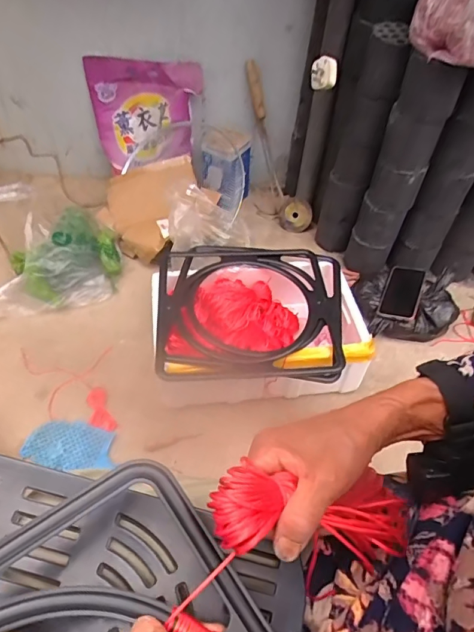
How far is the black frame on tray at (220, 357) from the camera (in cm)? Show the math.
Edges: (157, 313), (342, 314)
Real span ≈ 35.7 cm
Apparent span = √((342 - 157)² + (314 - 313)²) = 185 px
Focal length ≈ 440 px
Depth = focal length · real span / apparent span = 440 · 35.7 / 185 = 84.9 cm
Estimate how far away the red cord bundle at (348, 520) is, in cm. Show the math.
Edges: (208, 504), (406, 522)
Real span ≈ 14.3 cm
Apparent span = √((406 - 208)² + (522 - 504)²) = 199 px
Depth = focal length · real span / apparent span = 440 · 14.3 / 199 = 31.6 cm
